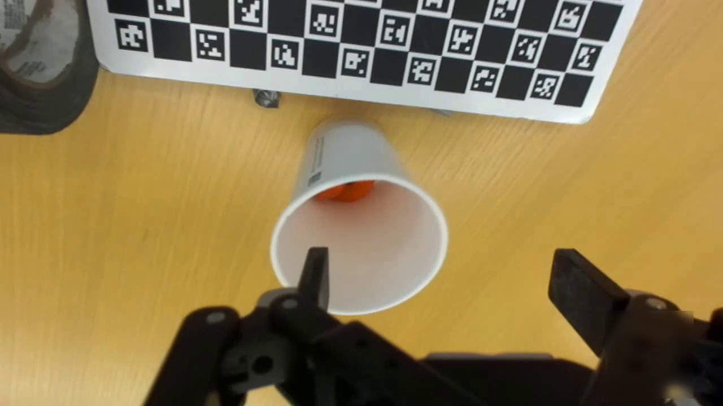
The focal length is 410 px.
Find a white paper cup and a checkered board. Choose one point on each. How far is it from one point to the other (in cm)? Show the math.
White paper cup: at (382, 232), depth ~ 26.3 cm
Checkered board: at (510, 58), depth ~ 24.7 cm
Gap across the image ~ 12.9 cm
Depth gap = 26.3 - 24.7 = 1.6 cm
Distance = sqrt(gap across the image**2 + depth gap**2) = sqrt(12.9**2 + 1.6**2) = 13.0 cm
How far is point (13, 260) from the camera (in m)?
0.32
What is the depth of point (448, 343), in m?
0.43
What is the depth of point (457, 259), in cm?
36.4
